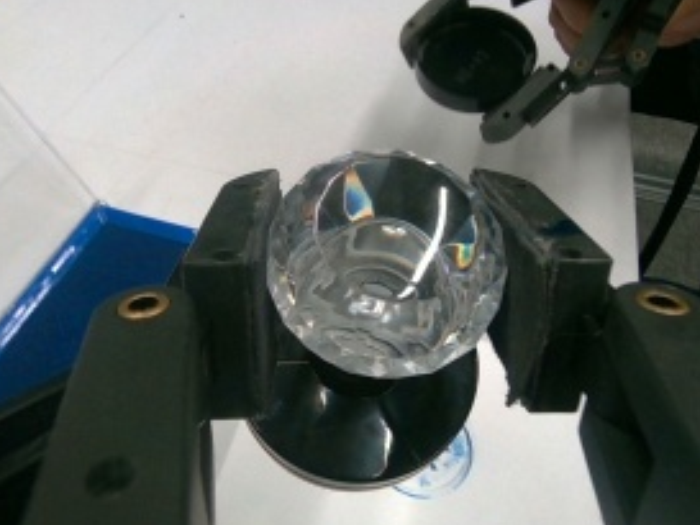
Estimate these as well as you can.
The Euclidean distance from the cap @ x=470, y=55 to the point at x=155, y=101 measures 20.9 cm.
The cap @ x=470, y=55 appears at a camera distance of 25.0 cm.
By my estimate, the point at x=221, y=464 is 21.3 cm from the camera.
The distance between the camera and the point at x=65, y=6 comes out to 43.1 cm.
